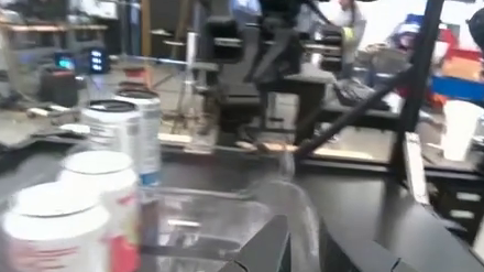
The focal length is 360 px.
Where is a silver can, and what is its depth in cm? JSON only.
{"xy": [110, 116], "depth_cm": 39.4}
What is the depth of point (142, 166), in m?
0.503
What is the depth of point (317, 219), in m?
0.547
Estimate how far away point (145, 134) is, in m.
0.491
